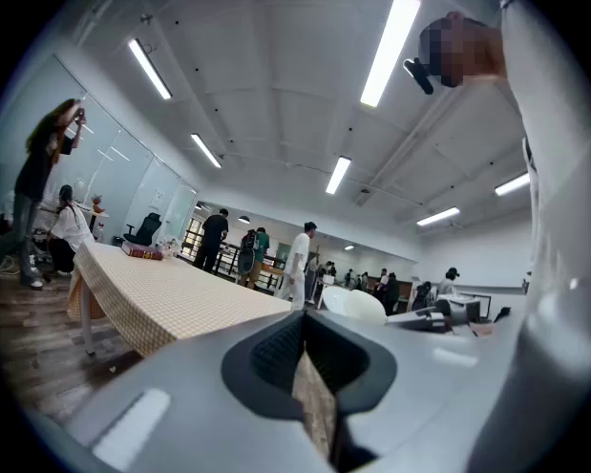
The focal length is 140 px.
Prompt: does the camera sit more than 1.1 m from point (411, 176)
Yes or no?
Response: Yes

